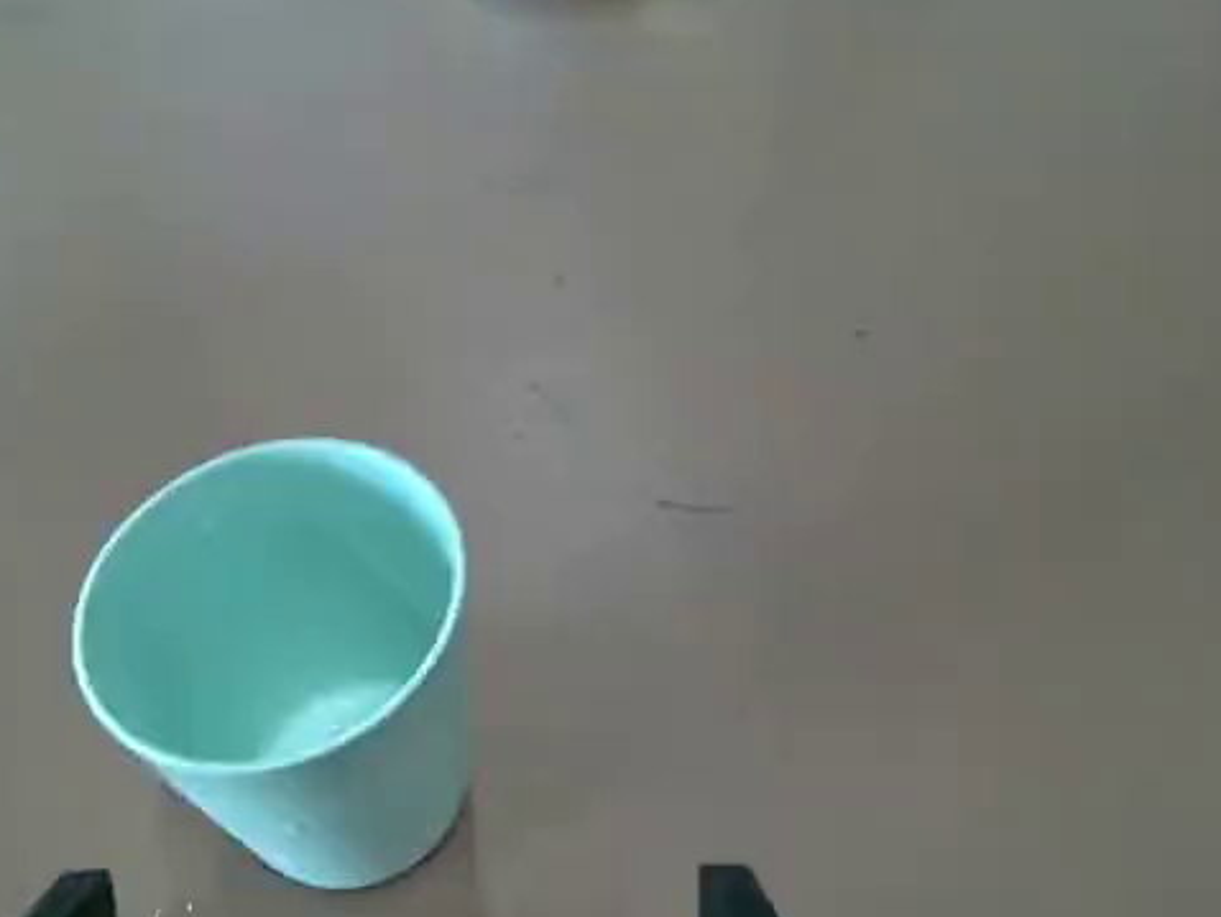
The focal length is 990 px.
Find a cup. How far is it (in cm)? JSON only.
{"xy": [266, 647], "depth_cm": 24.9}
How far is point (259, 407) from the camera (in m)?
0.348
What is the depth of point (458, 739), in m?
0.215
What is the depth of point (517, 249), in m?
0.393
